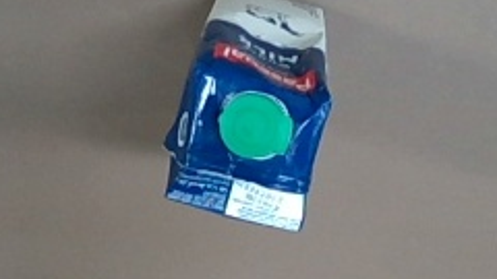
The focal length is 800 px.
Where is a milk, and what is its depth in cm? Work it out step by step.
Pixel: (255, 131)
Opposite edges: (183, 89), (324, 124)
Apparent size = sqrt((324 - 183)**2 + (124 - 89)**2) = 145 px
True size ~ 7.1 cm
Depth = focal length * true size / apparent size = 800 * 7.1 / 145 = 39.2 cm
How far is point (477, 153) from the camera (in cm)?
59.5
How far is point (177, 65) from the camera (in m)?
0.580
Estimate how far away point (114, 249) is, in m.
0.620
